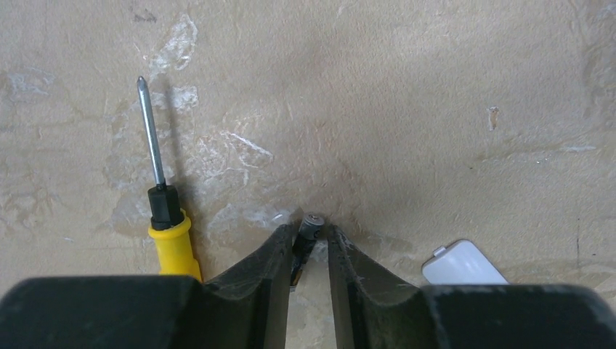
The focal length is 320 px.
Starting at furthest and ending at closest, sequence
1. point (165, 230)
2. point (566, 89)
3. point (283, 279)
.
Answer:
1. point (165, 230)
2. point (566, 89)
3. point (283, 279)

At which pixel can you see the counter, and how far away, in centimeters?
(407, 109), 12.9 centimeters

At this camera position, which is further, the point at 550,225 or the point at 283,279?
the point at 550,225

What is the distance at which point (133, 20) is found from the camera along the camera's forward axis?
0.131m

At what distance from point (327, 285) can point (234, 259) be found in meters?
0.050

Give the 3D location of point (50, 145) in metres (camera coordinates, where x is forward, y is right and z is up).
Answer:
(0.155, -0.131, 0.016)

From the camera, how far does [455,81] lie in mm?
124

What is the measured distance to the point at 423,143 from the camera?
0.133m

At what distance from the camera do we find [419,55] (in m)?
0.122

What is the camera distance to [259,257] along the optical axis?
0.100m

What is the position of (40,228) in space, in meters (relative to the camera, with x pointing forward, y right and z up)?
(0.174, -0.152, -0.028)

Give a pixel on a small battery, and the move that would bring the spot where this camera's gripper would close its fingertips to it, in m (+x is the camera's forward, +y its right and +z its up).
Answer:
[312,219], offset (0.000, 0.001, 0.007)

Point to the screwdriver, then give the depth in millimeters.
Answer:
[163, 211], 142 millimeters

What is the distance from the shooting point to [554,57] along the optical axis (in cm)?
11.7

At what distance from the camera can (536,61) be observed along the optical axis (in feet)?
0.387

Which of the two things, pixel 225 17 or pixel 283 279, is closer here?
pixel 283 279

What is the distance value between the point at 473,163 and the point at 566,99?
41 mm

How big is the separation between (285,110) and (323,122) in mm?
17

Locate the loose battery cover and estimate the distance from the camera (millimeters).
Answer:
(465, 263), 146 millimeters

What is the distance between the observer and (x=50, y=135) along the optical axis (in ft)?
0.504

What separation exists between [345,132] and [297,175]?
2.9cm
